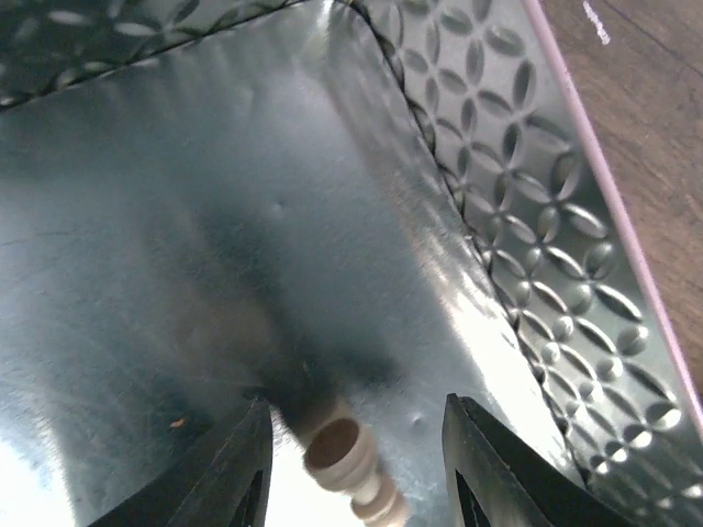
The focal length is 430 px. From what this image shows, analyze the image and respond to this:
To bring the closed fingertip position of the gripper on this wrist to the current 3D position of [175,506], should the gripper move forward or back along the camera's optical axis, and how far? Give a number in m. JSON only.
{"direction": "back", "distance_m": 0.042}

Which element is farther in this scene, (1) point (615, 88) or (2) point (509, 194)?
(1) point (615, 88)

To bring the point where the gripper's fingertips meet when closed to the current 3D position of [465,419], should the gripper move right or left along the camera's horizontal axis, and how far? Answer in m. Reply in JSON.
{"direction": "right", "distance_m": 0.020}

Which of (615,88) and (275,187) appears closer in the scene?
(275,187)

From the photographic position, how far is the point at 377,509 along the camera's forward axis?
0.343 ft

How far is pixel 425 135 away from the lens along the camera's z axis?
11.0cm

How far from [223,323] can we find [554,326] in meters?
0.077

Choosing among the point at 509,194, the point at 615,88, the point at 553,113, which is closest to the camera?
the point at 553,113

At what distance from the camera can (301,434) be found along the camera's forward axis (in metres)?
0.102

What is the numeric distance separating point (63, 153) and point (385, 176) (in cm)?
7.0

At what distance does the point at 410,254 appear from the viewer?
0.362ft

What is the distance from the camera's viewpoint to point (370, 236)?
10.7cm

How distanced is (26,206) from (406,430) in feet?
0.324

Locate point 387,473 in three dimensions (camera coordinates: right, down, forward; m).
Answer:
(0.008, 0.052, 0.108)

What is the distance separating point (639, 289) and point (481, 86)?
0.048 m

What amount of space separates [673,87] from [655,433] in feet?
0.388

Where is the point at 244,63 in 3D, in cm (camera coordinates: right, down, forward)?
(-2.5, -4.6, 9.7)

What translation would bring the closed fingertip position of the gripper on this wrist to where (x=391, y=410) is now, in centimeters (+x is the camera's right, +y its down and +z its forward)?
(0.8, 0.1, 1.4)

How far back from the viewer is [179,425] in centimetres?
9.4

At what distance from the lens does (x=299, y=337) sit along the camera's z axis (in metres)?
0.102

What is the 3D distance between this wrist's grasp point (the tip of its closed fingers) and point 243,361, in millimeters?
29

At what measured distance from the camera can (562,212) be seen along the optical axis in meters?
0.082

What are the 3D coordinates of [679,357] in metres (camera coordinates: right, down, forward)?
(0.057, 0.016, 0.075)

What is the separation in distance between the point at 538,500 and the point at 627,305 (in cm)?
4.3

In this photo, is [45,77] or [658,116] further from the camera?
[658,116]

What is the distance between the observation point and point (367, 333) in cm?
10.7

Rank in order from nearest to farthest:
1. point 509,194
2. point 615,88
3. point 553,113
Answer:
point 553,113
point 509,194
point 615,88
